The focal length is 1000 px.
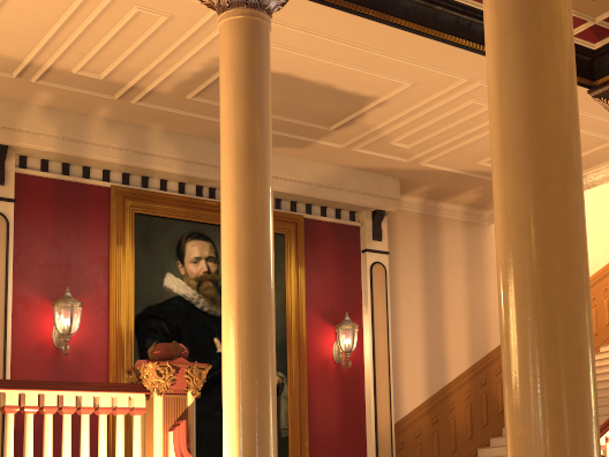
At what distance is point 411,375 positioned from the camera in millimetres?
13676

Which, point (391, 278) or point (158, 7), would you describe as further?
point (391, 278)

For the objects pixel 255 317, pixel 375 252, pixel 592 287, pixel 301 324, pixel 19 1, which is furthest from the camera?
pixel 592 287

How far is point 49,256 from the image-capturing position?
11148 millimetres

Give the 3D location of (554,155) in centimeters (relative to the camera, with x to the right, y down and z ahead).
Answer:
(93, -27, 372)

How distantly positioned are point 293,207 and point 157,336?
2.59 meters

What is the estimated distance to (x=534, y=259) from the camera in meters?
3.62

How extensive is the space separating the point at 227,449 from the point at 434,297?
819cm

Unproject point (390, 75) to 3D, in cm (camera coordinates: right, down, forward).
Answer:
(87, -154, 1042)

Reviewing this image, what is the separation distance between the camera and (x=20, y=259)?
1098 centimetres

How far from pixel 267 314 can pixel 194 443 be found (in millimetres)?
1477

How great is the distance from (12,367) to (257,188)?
16.3ft

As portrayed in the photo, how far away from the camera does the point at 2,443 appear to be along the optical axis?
1026 cm

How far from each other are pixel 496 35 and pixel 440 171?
31.0 ft

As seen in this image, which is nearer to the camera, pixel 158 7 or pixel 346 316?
pixel 158 7

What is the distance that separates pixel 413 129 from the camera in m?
11.9

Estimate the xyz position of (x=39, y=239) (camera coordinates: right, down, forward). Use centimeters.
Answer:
(-279, 15, 1114)

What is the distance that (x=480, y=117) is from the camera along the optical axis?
11.5m

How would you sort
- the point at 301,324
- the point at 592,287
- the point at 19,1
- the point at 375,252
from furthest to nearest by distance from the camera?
the point at 592,287
the point at 375,252
the point at 301,324
the point at 19,1

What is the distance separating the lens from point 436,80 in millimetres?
10547

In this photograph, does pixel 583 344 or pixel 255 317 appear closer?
pixel 583 344

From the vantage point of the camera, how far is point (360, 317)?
13153 mm

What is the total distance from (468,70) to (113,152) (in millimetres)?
3969
